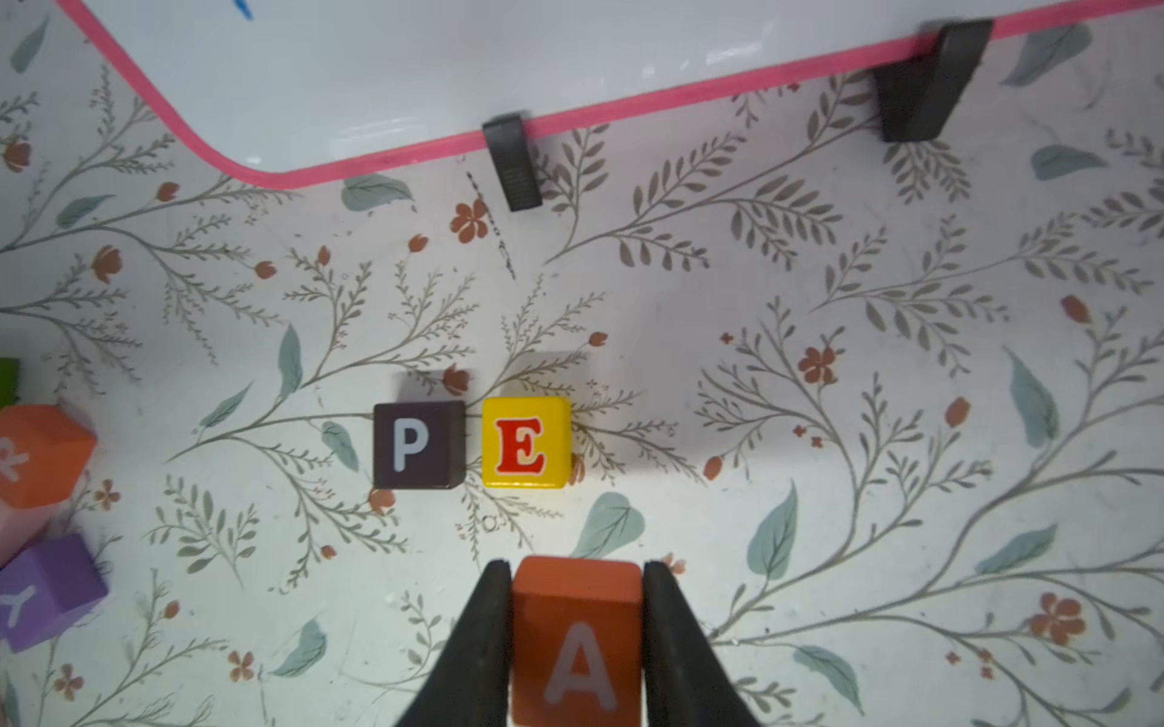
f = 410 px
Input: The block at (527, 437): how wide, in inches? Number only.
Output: 1.2
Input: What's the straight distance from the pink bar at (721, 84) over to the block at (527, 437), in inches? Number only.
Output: 5.0
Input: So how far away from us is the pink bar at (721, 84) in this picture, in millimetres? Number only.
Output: 135
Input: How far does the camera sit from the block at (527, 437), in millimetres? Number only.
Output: 139
